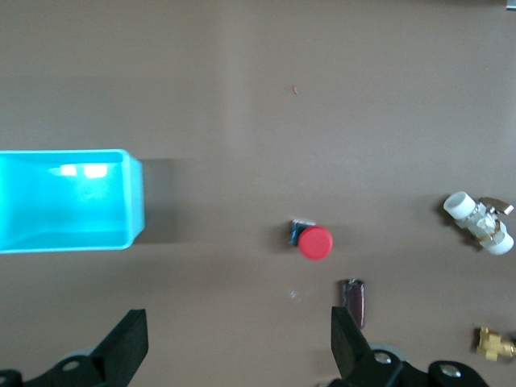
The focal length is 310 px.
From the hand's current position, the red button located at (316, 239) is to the right.
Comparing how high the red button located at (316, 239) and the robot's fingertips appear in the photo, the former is higher.
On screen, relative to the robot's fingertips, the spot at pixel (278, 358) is lower.
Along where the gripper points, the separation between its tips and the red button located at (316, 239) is 18.1 cm.
